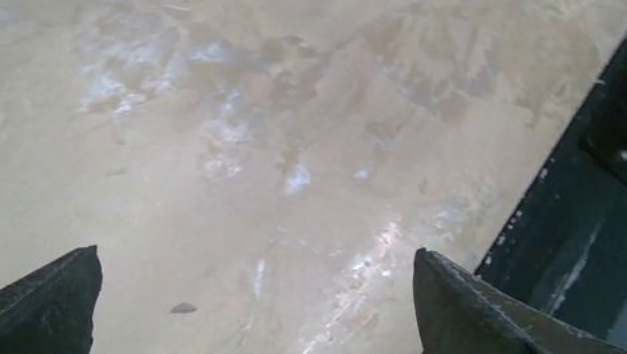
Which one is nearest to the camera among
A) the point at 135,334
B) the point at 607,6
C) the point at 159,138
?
the point at 135,334

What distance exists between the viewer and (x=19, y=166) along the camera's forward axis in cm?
32.2

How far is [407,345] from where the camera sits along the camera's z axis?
38.7cm

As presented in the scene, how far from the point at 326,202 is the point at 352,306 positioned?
70 mm

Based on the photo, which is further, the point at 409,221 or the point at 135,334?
the point at 409,221

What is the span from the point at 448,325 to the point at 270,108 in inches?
11.16

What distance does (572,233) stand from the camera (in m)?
0.449

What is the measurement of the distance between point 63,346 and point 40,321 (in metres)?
0.014

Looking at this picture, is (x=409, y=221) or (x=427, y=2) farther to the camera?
(x=427, y=2)

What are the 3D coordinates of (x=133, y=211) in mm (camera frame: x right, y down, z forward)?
(-109, 21, 340)

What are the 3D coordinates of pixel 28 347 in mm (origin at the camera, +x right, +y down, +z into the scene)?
(-52, 31, 102)

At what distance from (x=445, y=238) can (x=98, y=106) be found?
252 millimetres

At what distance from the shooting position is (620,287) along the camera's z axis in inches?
17.84

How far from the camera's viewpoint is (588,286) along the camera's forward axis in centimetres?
44.2

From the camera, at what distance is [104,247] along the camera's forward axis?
33.0cm

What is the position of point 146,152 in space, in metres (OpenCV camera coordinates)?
(-0.104, -0.015, 0.351)

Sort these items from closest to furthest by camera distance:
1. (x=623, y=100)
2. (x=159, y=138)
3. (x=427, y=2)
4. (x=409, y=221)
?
(x=159, y=138) < (x=409, y=221) < (x=427, y=2) < (x=623, y=100)

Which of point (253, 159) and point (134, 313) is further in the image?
point (253, 159)

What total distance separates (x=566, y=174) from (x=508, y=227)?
7.3cm

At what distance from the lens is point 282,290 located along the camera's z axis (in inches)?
14.32

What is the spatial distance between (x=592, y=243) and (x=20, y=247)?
0.404 meters

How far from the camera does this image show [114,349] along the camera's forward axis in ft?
1.052

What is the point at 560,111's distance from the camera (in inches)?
18.98
